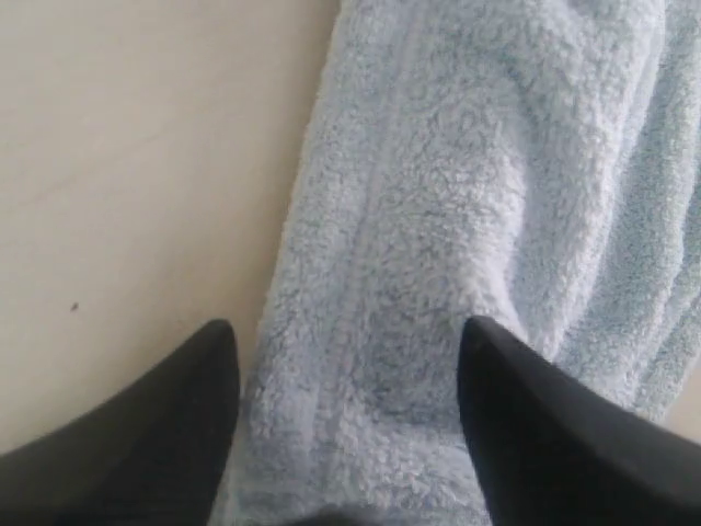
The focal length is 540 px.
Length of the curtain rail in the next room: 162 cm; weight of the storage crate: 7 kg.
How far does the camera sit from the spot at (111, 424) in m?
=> 0.073 metres
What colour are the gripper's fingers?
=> The gripper's fingers are black.
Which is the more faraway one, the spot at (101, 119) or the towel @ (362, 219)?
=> the towel @ (362, 219)
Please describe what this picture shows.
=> The picture shows a soft, fluffy cloth lying in folds on a pale surface, with two dark gripper fingers at the lower edge of the view.
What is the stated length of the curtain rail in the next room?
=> The stated length of the curtain rail is 162 cm.
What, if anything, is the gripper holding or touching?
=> Possibly the fabric; contact is unclear
